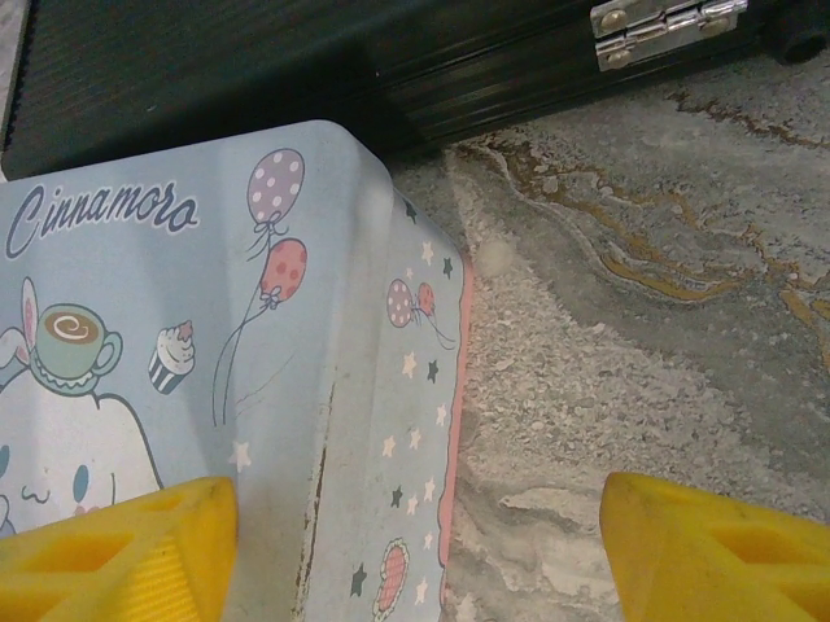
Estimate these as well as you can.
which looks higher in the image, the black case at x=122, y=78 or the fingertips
The black case at x=122, y=78 is higher in the image.
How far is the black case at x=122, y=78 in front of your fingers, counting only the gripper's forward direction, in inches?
Estimated 4.3 inches.
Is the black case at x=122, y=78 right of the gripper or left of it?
I'm going with left.
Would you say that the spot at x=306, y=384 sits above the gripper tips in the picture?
Yes.
